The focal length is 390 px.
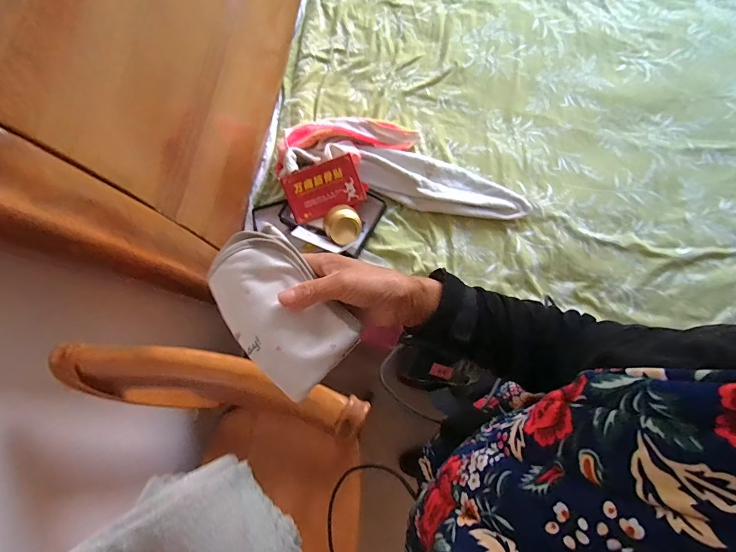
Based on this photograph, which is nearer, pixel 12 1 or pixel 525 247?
pixel 12 1

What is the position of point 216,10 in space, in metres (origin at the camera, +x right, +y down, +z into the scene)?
(-0.256, -0.449, 0.660)

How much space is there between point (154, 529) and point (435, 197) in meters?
0.746

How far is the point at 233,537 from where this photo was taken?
1.032ft

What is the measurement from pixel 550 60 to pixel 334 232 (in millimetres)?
687

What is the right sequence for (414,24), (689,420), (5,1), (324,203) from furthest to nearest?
(414,24) → (324,203) → (5,1) → (689,420)

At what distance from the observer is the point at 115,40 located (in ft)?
1.567

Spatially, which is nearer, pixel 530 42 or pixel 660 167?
pixel 660 167

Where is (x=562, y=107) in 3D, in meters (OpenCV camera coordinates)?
(0.460, -0.398, 0.926)

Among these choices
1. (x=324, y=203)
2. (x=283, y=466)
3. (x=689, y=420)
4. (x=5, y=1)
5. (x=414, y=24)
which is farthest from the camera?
(x=414, y=24)

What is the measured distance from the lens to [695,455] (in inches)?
6.18

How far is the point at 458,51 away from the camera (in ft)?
3.194

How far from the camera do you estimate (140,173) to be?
1.754ft

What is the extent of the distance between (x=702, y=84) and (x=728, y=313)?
21.41 inches

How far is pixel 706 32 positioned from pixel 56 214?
53.81 inches

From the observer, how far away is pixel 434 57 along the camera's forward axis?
976mm

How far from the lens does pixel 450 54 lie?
3.196 feet

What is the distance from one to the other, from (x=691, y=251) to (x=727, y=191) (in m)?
0.166

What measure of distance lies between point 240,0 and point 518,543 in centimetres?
89.1

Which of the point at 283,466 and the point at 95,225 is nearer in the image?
the point at 95,225

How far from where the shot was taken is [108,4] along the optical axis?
0.465 m

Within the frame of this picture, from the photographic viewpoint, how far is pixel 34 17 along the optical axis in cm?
39.1

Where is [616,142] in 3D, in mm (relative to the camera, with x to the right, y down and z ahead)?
(575, -309, 903)
